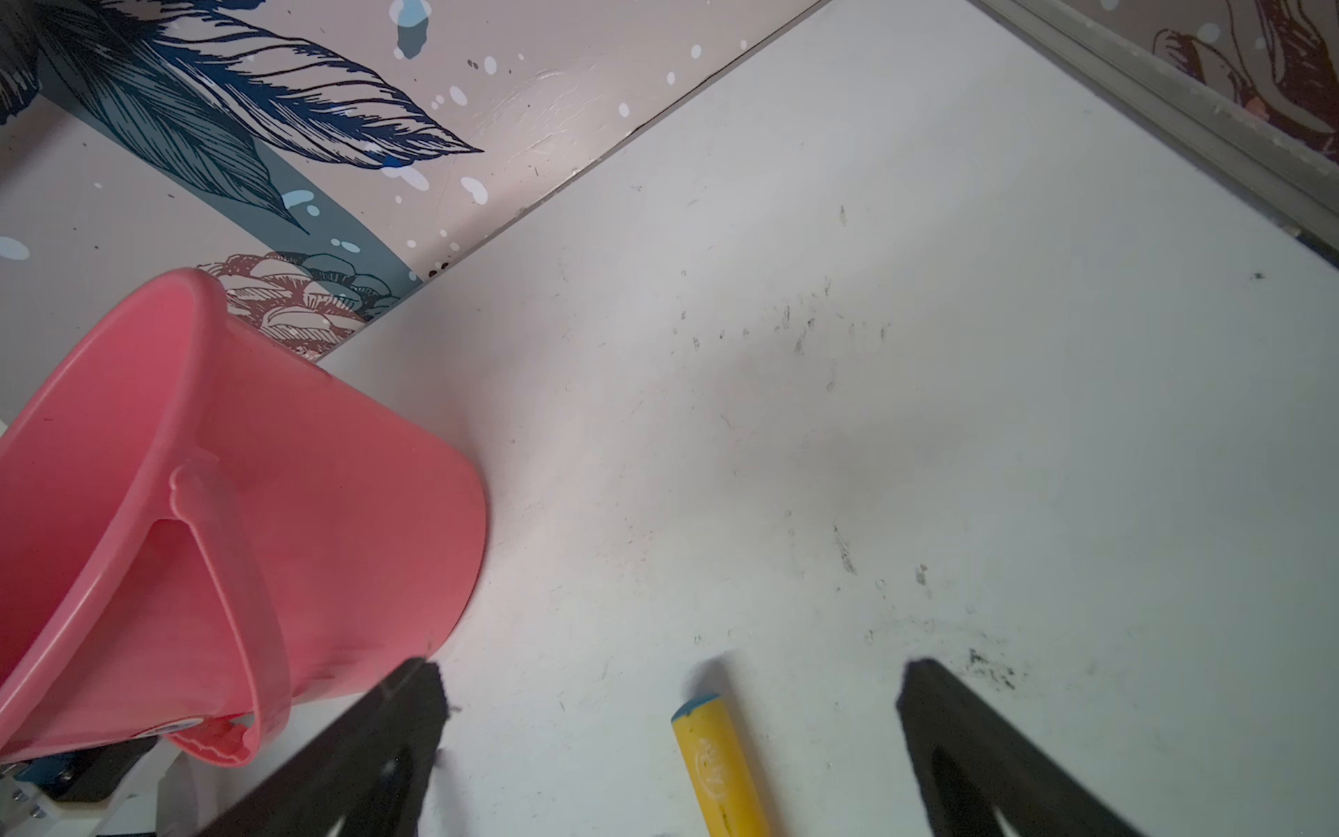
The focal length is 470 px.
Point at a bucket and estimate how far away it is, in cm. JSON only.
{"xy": [244, 530], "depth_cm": 17.6}
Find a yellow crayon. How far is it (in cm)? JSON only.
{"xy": [704, 730], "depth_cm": 20.3}
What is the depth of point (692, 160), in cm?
37.9
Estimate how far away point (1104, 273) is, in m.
0.23
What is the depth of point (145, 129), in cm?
37.8
